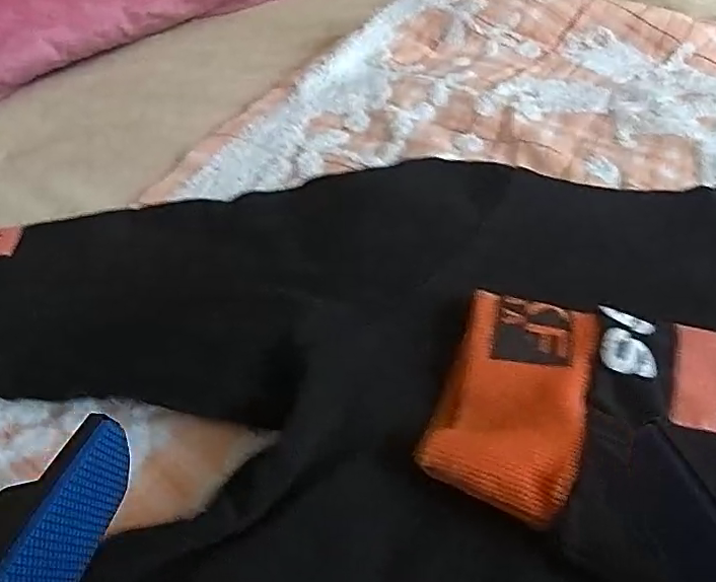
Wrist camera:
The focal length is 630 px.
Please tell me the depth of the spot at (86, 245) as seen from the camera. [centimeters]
Around 31.5 cm.
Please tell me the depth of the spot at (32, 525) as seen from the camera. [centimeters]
Around 7.7 cm.
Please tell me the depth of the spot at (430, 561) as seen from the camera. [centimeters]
Around 17.8 cm.
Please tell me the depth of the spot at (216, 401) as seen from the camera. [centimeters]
Around 23.1 cm.
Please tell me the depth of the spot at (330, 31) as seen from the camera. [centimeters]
Around 52.7 cm.
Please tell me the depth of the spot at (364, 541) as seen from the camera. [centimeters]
Around 18.1 cm.
